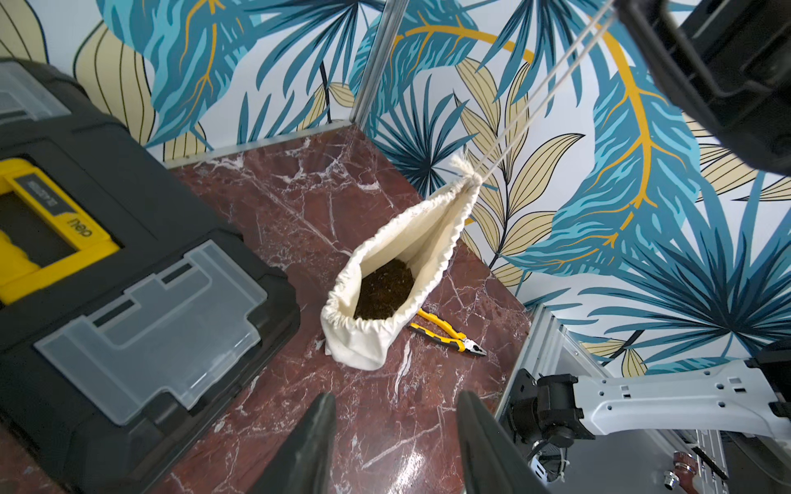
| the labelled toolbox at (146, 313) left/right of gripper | left |
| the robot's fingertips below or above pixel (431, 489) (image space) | above |
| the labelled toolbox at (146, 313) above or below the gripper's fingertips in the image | above |
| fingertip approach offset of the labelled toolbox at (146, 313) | 11.7 cm |
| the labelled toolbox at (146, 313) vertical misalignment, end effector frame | 6.0 cm down |
